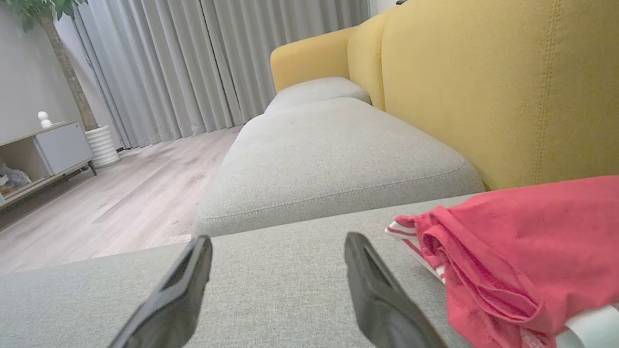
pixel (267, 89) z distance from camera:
363.4 cm
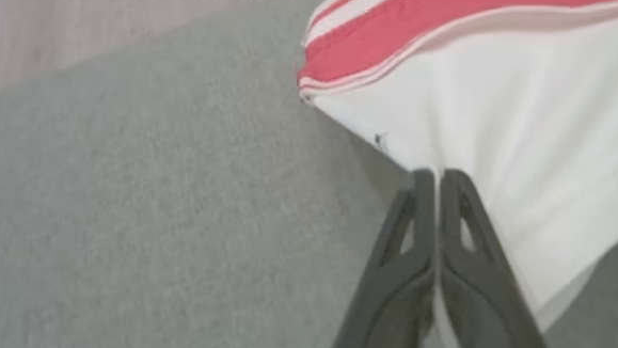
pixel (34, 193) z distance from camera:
26.9 cm
